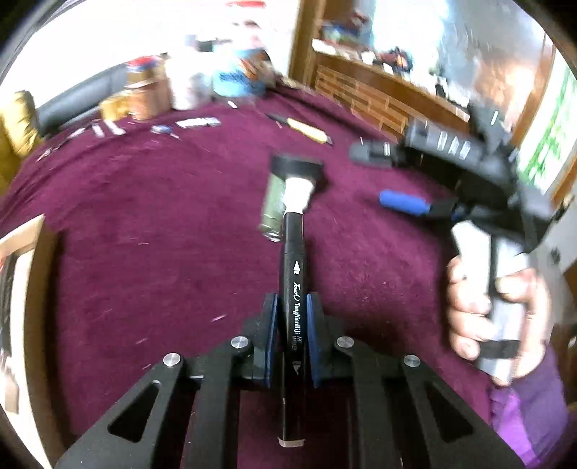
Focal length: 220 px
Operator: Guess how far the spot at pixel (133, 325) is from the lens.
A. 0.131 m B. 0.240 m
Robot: A
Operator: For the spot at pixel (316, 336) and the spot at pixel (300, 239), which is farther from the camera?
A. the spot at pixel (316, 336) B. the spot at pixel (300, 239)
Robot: B
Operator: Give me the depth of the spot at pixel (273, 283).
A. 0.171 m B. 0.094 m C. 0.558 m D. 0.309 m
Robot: A
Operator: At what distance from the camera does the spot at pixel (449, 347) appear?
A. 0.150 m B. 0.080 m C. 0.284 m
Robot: A
